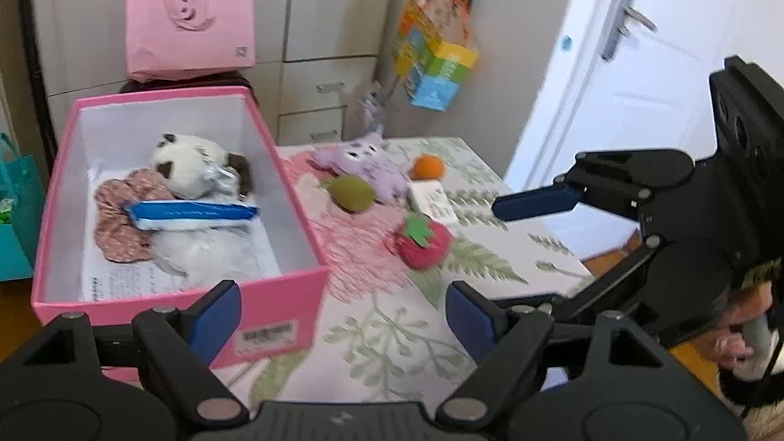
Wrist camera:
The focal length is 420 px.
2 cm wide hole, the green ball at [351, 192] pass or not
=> No
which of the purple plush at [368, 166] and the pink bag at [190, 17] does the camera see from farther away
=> pink bag
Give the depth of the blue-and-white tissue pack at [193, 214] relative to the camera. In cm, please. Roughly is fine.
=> 37
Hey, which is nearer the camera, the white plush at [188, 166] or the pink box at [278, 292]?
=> pink box
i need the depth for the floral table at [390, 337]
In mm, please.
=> 367
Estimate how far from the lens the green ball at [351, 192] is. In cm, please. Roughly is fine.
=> 49
